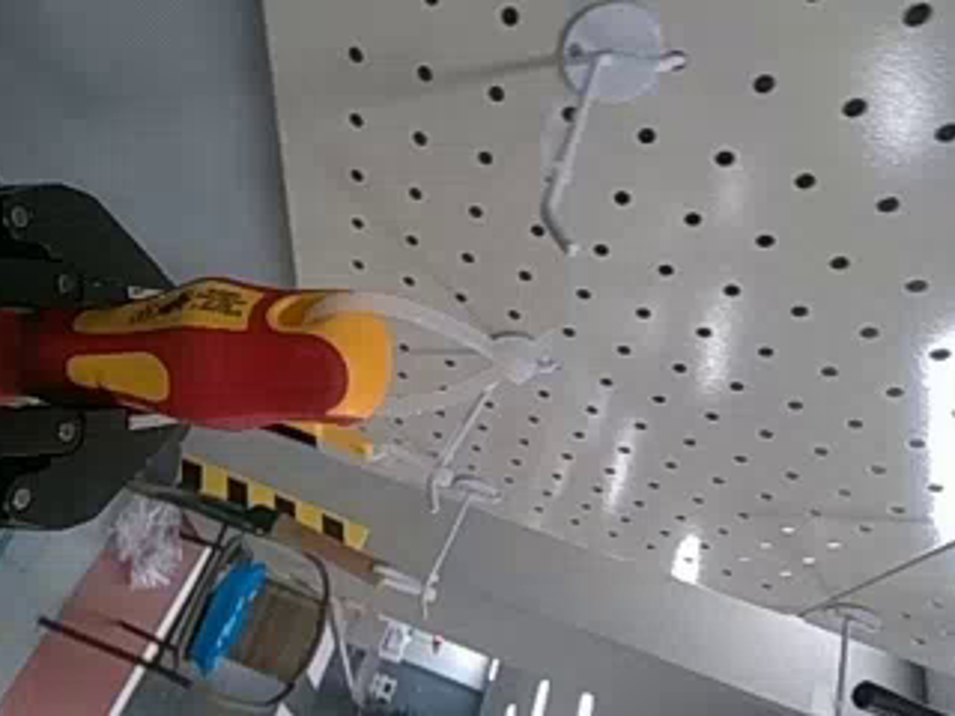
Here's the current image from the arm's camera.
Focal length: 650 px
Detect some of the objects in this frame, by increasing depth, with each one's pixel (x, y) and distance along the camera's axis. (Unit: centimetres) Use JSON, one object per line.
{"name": "white metal hook", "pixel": [613, 55], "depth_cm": 21.5}
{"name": "white metal hook", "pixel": [849, 616], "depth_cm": 46.3}
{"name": "white metal hook", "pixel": [473, 490], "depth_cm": 50.2}
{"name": "blue stool", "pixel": [228, 610], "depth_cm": 202.3}
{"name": "clear plastic bag", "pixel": [147, 538], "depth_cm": 255.7}

